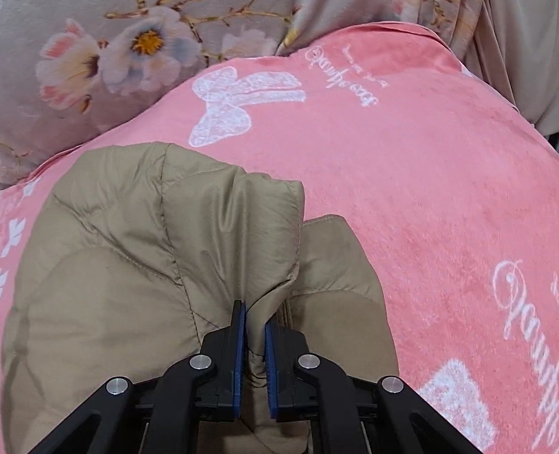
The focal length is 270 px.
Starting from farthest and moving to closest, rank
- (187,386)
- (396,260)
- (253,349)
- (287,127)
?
(287,127) → (396,260) → (253,349) → (187,386)

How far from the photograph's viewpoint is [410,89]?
1.296ft

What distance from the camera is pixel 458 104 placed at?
35.5 centimetres

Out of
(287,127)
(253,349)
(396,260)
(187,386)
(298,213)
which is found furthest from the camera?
(287,127)

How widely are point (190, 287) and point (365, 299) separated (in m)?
0.096

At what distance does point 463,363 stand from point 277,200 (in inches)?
7.37

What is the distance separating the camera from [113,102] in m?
0.494

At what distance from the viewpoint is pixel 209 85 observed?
51.9 cm

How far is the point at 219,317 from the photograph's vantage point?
115 mm

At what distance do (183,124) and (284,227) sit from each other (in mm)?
418

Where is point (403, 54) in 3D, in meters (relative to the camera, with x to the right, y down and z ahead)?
(0.287, -0.388, 0.466)

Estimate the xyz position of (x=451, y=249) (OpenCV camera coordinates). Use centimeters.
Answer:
(16.2, 1.8, 21.5)

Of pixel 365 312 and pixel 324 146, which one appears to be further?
pixel 324 146

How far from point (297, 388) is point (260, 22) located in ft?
2.149

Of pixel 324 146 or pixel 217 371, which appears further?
pixel 324 146

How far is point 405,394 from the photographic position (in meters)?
0.064

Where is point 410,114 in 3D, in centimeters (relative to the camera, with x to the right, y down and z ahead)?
(20.2, -17.2, 35.1)

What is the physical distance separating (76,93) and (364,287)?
0.652 m

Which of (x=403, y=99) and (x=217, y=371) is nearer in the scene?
(x=217, y=371)

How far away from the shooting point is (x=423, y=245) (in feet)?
0.735

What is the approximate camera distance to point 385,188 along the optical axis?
27.7 cm

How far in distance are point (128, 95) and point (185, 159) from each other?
1.750ft

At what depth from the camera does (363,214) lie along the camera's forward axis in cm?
26.0
